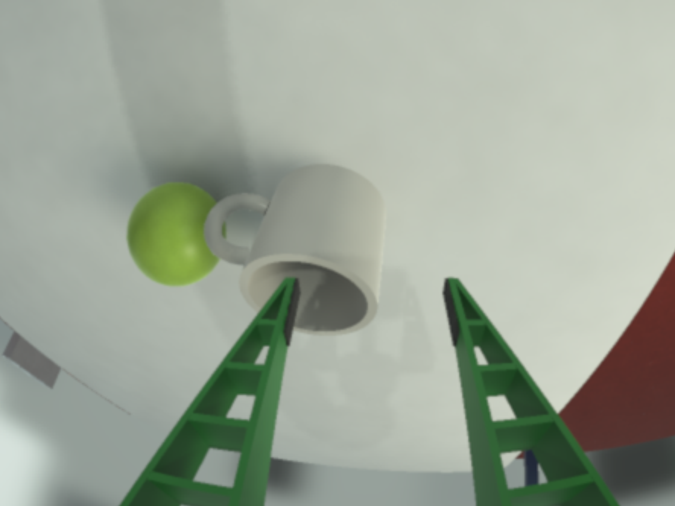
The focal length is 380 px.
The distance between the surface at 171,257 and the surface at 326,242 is 9.4 cm.
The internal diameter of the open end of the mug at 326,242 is 6.4 cm.
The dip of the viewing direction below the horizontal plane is 40°.
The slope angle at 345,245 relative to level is 90°.
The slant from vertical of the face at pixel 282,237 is 0°.
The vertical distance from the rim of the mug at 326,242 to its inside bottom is 6.5 cm.
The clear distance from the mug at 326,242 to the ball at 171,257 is 0.6 cm.
